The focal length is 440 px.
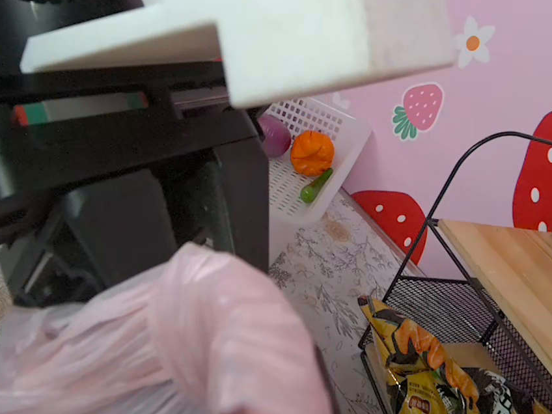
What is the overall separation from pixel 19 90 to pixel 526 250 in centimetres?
40.1

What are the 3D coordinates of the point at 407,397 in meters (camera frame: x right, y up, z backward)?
(0.104, -0.135, -0.368)

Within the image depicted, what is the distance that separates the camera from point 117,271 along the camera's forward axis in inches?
3.97

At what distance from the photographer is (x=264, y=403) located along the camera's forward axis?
0.078 meters

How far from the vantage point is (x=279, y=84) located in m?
0.062

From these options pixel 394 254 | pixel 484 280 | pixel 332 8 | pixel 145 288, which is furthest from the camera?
pixel 394 254

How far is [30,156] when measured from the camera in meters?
0.091

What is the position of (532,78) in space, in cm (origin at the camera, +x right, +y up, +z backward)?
(30.7, 14.4, -49.1)

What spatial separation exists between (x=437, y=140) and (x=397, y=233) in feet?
0.487

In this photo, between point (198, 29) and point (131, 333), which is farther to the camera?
point (131, 333)

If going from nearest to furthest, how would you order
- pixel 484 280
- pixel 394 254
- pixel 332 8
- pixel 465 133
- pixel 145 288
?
pixel 332 8 → pixel 145 288 → pixel 484 280 → pixel 465 133 → pixel 394 254

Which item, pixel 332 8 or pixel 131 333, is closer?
pixel 332 8

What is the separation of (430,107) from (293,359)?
23.27 inches

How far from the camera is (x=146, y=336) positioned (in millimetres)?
102

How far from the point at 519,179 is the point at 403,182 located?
0.173 m

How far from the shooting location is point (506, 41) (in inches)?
20.04

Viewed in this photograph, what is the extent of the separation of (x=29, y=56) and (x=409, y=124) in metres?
0.601

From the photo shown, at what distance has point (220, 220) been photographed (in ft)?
0.409

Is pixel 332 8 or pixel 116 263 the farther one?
pixel 116 263

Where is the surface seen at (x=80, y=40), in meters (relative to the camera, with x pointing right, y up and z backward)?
(-0.041, 0.033, -0.090)

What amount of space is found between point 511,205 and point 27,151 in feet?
1.825

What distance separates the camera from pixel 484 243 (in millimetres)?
370

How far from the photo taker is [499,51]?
518mm
